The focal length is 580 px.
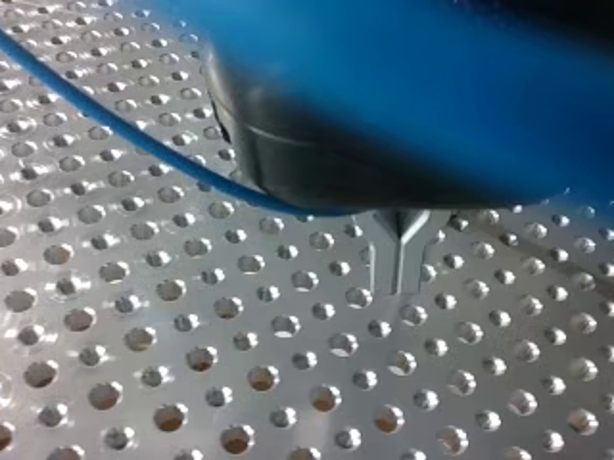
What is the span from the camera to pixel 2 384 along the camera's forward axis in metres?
0.173

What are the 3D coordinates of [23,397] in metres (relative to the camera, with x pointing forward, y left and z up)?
(0.170, 0.080, -0.048)

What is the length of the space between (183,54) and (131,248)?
12.0 cm

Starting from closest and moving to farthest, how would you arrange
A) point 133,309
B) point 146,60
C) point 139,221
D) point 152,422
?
point 152,422
point 133,309
point 139,221
point 146,60

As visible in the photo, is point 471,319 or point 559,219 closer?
point 471,319

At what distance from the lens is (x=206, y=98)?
0.266 metres

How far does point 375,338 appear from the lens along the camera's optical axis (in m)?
0.192

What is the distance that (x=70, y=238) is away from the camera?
8.21 inches

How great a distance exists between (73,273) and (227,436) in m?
0.077

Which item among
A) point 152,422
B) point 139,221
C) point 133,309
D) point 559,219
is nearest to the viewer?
point 152,422

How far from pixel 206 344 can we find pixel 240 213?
0.057 metres

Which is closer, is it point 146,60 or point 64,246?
point 64,246

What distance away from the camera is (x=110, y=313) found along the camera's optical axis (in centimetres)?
19.0

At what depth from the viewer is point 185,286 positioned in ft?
0.652

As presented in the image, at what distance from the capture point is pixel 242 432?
168 mm

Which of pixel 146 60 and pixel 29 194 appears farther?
pixel 146 60

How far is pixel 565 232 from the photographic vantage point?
23.5cm

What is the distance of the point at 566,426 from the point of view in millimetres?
177

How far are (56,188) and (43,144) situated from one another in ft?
0.083

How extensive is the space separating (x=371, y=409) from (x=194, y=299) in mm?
68

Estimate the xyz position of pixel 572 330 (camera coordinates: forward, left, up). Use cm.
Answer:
(20.1, -9.5, -3.6)

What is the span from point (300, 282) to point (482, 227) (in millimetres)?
80

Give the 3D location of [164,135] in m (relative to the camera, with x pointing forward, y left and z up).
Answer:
(0.247, 0.059, 0.039)
